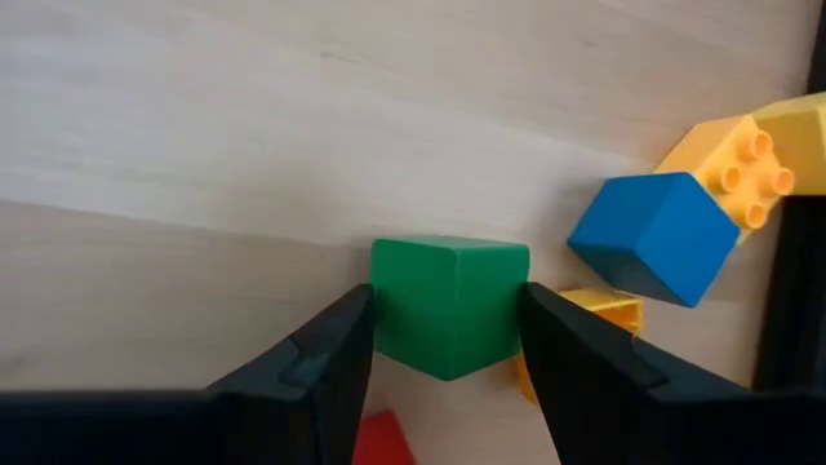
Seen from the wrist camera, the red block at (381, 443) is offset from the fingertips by 2.0 cm left.
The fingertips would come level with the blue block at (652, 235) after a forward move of 1.3 cm.
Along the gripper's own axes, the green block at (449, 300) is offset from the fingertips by 0.3 cm left, 1.0 cm up and 1.5 cm back.
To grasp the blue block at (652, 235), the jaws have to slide right.
